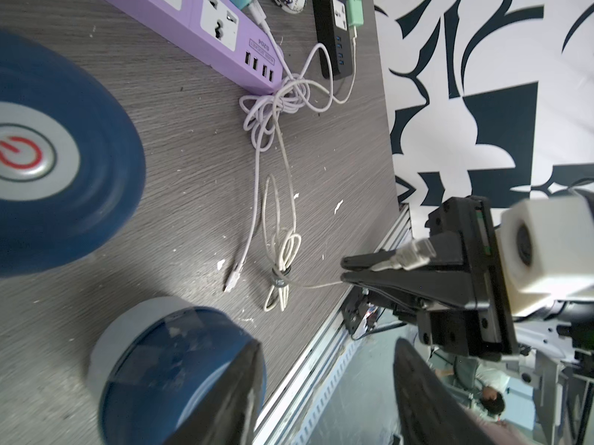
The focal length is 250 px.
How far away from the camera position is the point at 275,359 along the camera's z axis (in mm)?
344

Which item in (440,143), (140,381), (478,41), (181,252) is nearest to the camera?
(140,381)

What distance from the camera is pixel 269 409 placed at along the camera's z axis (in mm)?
340

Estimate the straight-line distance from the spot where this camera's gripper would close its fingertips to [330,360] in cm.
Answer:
39.3

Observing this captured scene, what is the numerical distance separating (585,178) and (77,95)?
2.552 ft

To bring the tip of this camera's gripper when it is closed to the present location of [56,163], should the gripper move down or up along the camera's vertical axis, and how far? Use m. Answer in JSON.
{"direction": "up", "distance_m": 0.067}

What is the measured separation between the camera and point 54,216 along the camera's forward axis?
98 mm

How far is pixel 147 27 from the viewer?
213 millimetres

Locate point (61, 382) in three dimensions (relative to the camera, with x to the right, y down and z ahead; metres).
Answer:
(-0.160, 0.102, 0.193)

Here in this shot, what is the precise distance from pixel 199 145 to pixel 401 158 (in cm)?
58.4

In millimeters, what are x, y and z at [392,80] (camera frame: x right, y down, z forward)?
(245, -341, 604)

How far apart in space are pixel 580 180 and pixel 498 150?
16.5 cm

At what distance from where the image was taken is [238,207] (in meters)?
0.288

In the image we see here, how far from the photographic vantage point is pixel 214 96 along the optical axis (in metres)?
0.259

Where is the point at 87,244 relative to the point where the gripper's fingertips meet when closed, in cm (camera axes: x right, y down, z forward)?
(-9.5, -3.9, 1.6)

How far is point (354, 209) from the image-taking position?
481 mm

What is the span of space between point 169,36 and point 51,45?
0.257 feet

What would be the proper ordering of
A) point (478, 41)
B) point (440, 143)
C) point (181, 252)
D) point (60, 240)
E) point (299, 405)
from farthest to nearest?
point (440, 143), point (478, 41), point (299, 405), point (181, 252), point (60, 240)

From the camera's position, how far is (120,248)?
0.211 meters

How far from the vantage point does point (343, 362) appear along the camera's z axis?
1.559 feet

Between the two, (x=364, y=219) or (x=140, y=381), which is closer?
(x=140, y=381)

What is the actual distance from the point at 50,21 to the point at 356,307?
0.499 metres

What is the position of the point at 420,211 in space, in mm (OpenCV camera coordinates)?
(369, -30, 705)

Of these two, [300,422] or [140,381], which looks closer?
[140,381]

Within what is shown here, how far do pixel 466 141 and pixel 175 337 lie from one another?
2.223ft

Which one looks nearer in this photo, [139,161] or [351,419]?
[139,161]

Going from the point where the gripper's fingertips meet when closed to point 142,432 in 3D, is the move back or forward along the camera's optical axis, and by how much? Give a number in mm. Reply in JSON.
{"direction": "forward", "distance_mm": 39}
